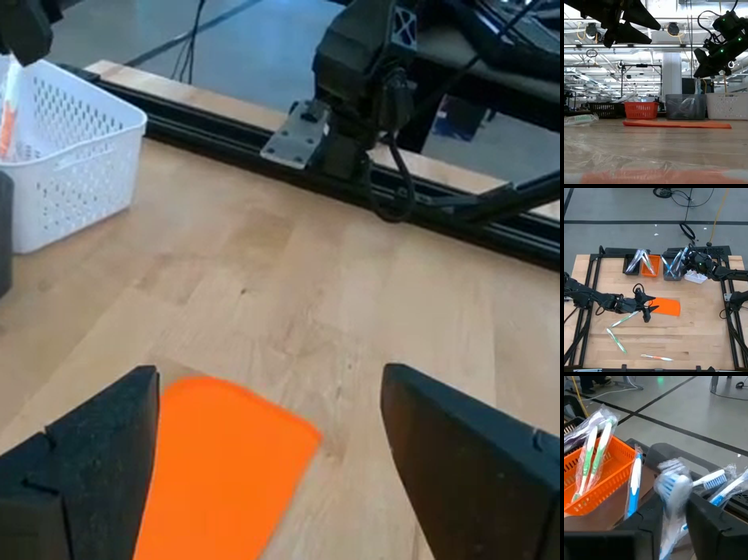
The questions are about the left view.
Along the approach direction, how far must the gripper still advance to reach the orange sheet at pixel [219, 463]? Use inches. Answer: Around 5.8in forward.
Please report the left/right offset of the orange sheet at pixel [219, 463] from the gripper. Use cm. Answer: For the orange sheet at pixel [219, 463]: 1.1cm left.
